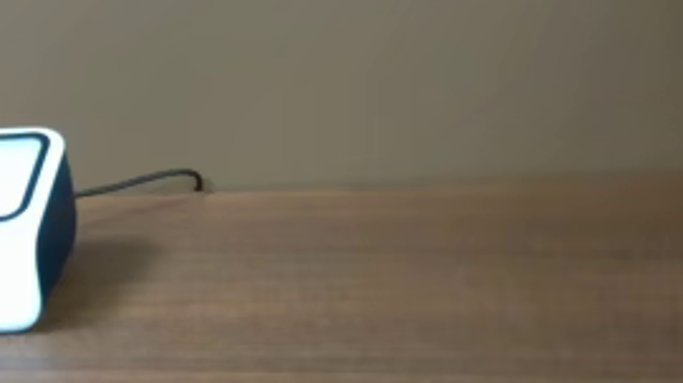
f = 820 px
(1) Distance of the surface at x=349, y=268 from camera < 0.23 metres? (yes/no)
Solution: No
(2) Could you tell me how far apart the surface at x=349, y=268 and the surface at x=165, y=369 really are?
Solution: The distance is about 0.142 metres.
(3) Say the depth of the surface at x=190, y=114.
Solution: Its depth is about 0.620 metres.
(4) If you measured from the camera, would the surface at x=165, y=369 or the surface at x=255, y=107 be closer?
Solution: Looks like the surface at x=165, y=369.
